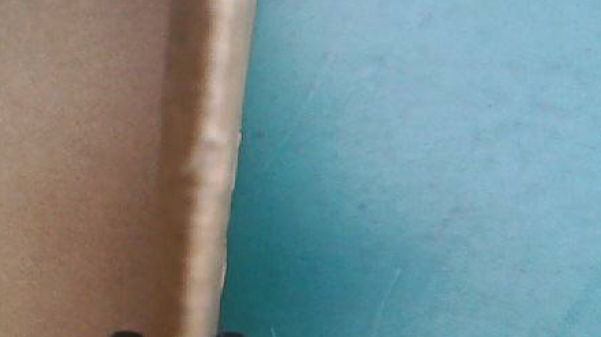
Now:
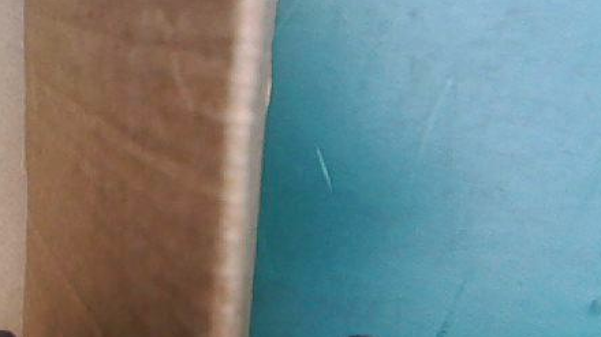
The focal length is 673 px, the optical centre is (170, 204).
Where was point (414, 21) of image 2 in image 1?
[364, 212]
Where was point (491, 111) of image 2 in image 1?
[439, 300]
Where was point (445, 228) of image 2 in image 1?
out of view
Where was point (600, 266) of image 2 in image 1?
out of view
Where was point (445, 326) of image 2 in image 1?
out of view
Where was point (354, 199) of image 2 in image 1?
out of view
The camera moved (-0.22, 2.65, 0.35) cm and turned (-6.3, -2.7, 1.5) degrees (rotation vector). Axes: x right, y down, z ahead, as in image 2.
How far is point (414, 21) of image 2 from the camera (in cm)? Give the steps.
In image 1: (364, 212)
Lens distortion: small
Without the rotation = (364, 212) rotated by (6.3, 2.7, -1.5) degrees = (399, 132)
Disparity in y = 132 - 21 = 111 px
Pixels from centre = 132 - 204 = -72 px
Depth = (focal length * move down - pixels from centre * move ahead) / disparity = (673 * 2.65 - (-72) * 0.35) / 111 = (1783.45 - (-25.2)) / 111 = 1808.65 / 111 = 16.3 cm
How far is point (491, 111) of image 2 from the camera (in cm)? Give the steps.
In image 1: (439, 300)
Lens distortion: small
Without the rotation = (439, 300) rotated by (6.3, 2.7, -1.5) degrees = (475, 219)
Disparity in y = 219 - 111 = 108 px
Pixels from centre = 219 - 204 = 15 px
Depth = (focal length * move down - pixels from centre * move ahead) / disparity = (673 * 2.65 - 15 * 0.35) / 108 = (1783.45 - 5.25) / 108 = 1778.2 / 108 = 16.5 cm
